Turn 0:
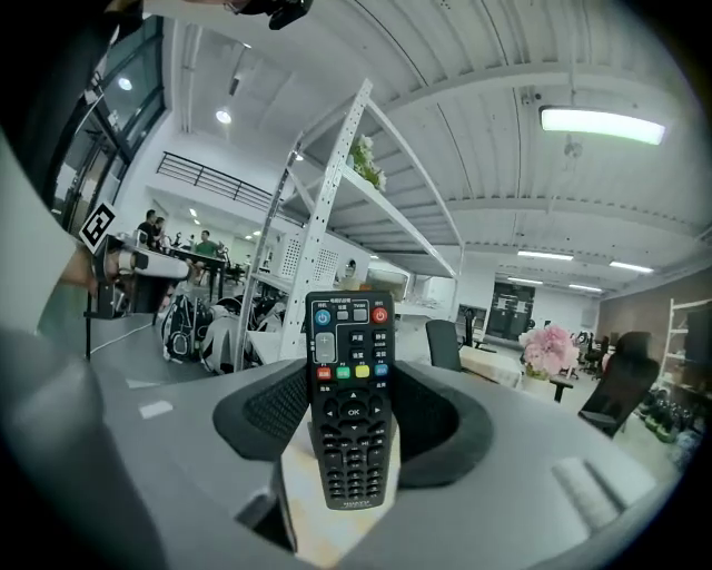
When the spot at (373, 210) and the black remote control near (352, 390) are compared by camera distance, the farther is the spot at (373, 210).
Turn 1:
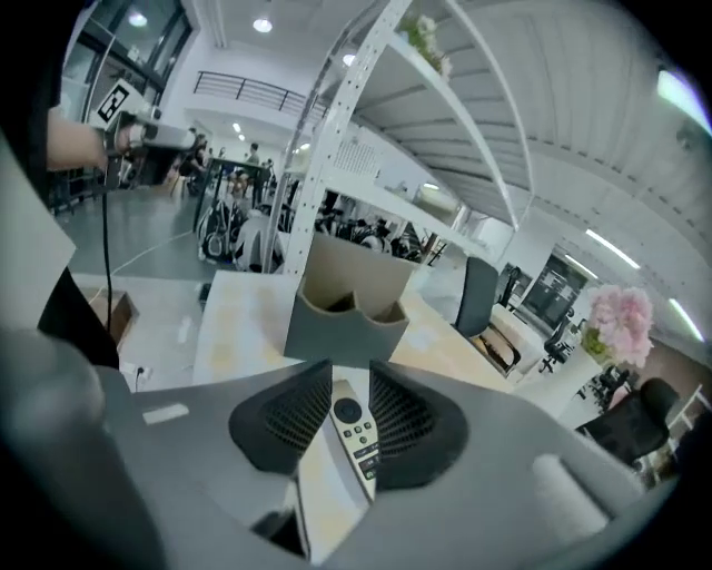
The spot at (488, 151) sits 0.53 m from the camera.
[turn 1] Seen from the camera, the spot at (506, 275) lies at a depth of 3.82 m.
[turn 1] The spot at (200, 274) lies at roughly 0.93 m from the camera.
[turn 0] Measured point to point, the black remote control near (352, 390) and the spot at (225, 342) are 1.14 m apart.
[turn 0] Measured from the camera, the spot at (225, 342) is 0.86 m away.
